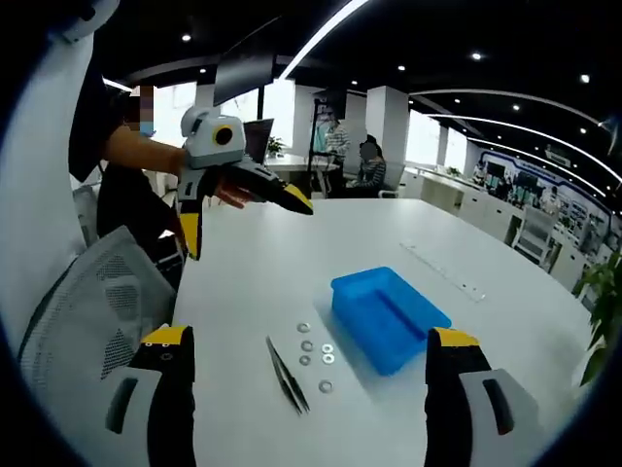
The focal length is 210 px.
Next, the distance between the surface at column 370, row 406 and the surface at column 375, row 352. Tell me briefly.
Looks like 73 millimetres.
Let me know the depth of the surface at column 375, row 352. Tell me briefly.
It's about 225 millimetres away.
Depth check: which is nearer the camera, the surface at column 291, row 159 or the surface at column 217, row 239? Tell me briefly.
The surface at column 217, row 239 is nearer the lens.
